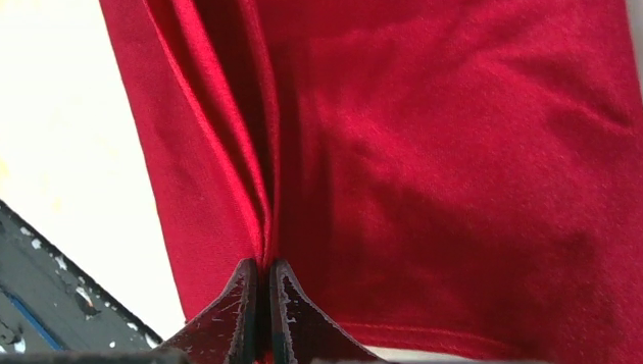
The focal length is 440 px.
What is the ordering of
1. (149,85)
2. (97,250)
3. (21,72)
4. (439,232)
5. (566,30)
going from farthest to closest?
(21,72)
(97,250)
(149,85)
(439,232)
(566,30)

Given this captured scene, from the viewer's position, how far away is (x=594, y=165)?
11.3cm

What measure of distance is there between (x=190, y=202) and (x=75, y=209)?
0.116 metres

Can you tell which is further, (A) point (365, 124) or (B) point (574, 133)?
(A) point (365, 124)

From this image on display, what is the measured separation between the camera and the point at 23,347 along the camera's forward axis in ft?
0.968

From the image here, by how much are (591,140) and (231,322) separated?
0.311 ft

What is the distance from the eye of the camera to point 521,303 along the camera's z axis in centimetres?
12.4

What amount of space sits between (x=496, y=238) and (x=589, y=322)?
0.030 meters

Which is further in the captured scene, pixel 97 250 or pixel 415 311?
pixel 97 250

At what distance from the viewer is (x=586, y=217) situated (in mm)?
114

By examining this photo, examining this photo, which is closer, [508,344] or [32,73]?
[508,344]

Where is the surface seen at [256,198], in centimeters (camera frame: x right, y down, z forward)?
(-2.2, 0.6, 14.9)

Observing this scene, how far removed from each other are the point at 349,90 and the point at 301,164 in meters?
0.029

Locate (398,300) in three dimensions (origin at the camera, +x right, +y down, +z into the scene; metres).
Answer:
(0.024, 0.038, 0.143)

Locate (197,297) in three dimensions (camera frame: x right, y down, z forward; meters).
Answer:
(-0.054, 0.050, 0.184)

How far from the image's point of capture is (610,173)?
11.1cm

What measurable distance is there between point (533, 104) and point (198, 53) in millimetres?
112

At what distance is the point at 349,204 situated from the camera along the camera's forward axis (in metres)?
0.147

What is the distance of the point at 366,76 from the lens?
0.139 m

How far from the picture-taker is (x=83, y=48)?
225mm

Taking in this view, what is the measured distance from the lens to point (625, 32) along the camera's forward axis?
10.8cm

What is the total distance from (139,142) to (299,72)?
10.2cm

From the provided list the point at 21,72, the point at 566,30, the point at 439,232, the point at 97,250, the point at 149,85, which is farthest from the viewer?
the point at 21,72
